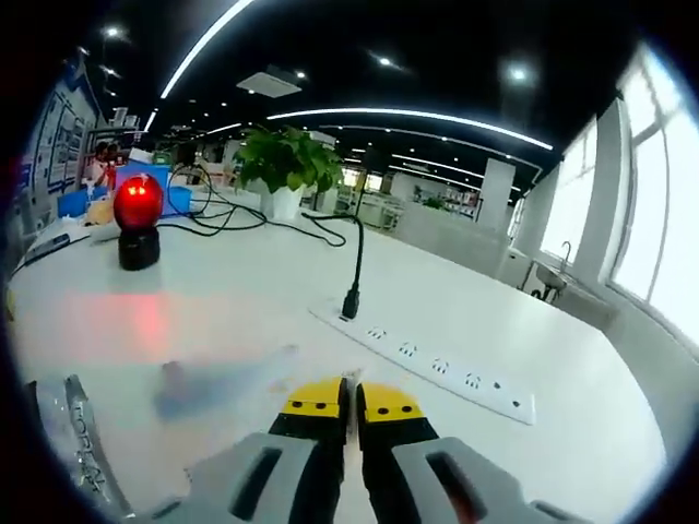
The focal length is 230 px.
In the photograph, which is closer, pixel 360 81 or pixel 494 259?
pixel 494 259

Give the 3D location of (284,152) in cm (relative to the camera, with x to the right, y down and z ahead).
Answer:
(-21.9, -33.1, 56.9)

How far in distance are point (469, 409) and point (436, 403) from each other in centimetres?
3.5

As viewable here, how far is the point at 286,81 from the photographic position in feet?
8.938

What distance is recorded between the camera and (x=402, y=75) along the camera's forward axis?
2.374 metres

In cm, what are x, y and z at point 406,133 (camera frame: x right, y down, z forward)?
(102.9, -310.3, 458.0)

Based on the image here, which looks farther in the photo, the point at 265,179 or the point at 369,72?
the point at 369,72

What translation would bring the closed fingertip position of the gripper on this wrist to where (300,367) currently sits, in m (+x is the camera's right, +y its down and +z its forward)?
(-0.065, 0.031, 0.057)

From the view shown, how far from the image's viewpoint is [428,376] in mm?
208

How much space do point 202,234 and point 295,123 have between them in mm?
6039

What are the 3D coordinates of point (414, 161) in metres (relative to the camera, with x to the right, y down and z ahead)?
(1.208, -2.483, 4.811)

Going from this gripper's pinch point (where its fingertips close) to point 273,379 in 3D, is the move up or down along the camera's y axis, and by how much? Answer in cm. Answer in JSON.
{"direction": "down", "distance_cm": 3.4}

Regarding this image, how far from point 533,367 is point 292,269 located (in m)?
0.406

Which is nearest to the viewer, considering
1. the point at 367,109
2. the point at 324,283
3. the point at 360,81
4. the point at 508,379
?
the point at 508,379

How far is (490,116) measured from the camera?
257.9cm

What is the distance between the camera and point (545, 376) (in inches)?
8.67

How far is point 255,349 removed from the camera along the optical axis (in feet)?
0.612

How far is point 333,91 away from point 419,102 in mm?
1540

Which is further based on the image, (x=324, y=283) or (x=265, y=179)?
(x=265, y=179)

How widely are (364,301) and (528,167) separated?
532.1 cm

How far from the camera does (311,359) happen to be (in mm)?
197

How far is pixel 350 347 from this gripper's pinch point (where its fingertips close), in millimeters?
105

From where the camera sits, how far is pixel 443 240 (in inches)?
33.93

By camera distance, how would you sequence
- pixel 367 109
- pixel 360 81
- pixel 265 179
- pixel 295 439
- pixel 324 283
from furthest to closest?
pixel 367 109 > pixel 360 81 > pixel 265 179 > pixel 324 283 > pixel 295 439

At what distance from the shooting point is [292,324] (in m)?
0.238

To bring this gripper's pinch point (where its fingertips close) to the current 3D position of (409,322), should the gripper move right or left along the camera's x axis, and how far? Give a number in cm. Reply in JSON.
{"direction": "right", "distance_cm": 5.2}

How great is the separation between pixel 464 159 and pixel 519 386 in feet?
17.585
